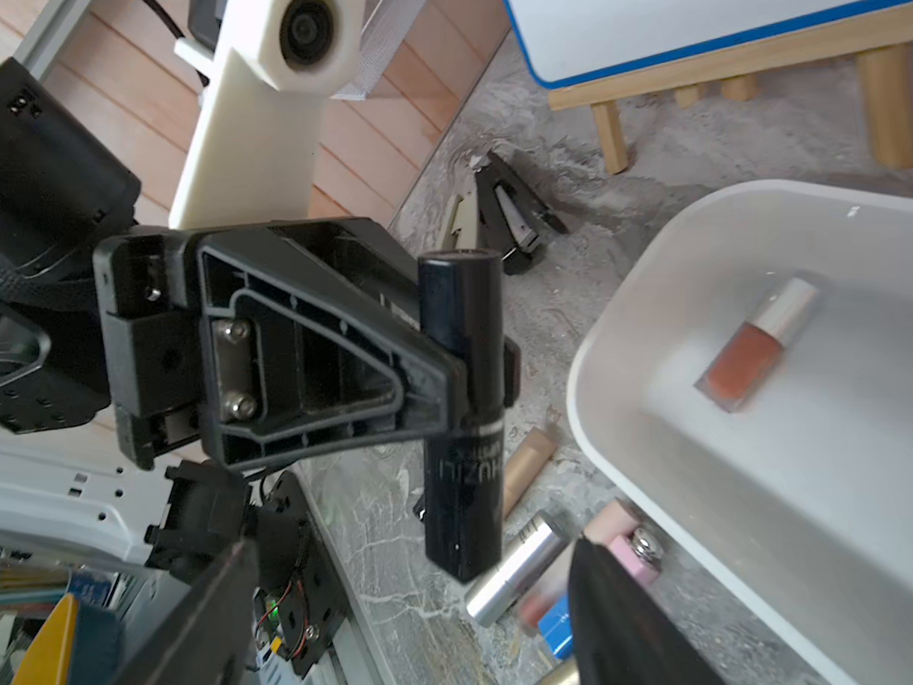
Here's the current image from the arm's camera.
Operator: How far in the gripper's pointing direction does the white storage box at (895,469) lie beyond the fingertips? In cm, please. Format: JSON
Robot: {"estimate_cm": 10.0}
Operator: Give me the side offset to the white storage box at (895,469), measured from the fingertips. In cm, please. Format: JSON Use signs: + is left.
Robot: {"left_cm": -20.5}
